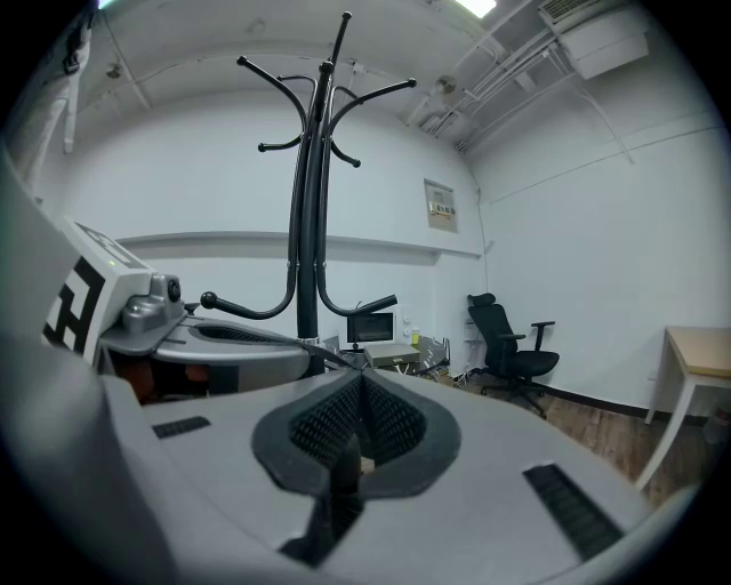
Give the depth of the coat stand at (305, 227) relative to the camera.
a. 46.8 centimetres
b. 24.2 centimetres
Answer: b
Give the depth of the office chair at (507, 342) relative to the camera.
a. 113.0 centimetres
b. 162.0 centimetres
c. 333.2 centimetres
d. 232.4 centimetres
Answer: a
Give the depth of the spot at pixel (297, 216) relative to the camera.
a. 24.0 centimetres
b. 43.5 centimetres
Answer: a
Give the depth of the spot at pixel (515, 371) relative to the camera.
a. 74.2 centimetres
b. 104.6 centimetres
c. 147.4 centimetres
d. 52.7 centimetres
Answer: b
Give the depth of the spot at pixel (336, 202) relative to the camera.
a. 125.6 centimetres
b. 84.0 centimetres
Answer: a
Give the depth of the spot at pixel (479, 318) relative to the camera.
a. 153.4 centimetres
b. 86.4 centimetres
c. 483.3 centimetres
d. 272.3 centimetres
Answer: a
